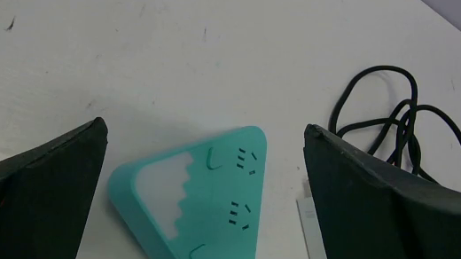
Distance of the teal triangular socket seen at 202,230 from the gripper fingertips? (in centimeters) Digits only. 10.9
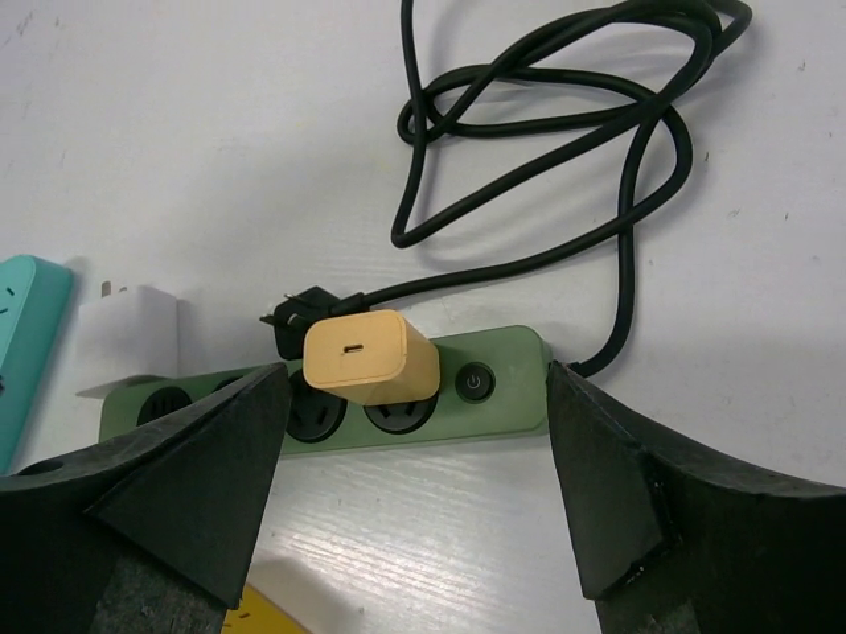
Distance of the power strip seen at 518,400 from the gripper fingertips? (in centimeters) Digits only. 8.1
